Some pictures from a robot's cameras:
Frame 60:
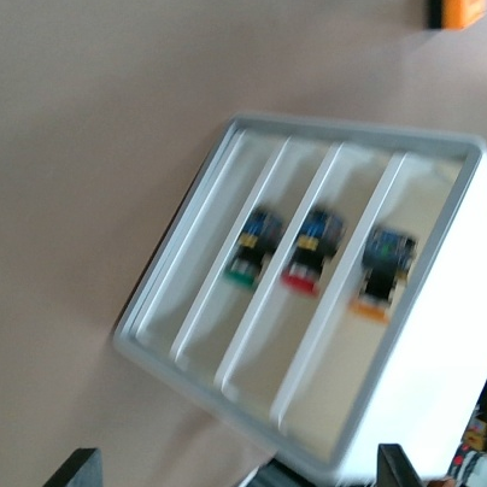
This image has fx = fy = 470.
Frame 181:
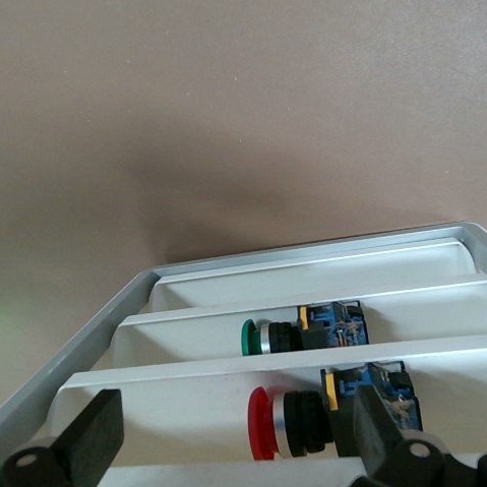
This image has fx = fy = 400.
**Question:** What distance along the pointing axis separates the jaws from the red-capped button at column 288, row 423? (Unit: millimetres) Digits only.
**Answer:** 9

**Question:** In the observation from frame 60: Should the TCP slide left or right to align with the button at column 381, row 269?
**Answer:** right

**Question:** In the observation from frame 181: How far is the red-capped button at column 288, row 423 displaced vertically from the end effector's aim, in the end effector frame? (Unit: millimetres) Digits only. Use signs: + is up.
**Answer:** -17

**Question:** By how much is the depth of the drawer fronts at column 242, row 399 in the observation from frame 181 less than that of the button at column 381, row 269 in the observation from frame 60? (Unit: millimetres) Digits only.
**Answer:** 190

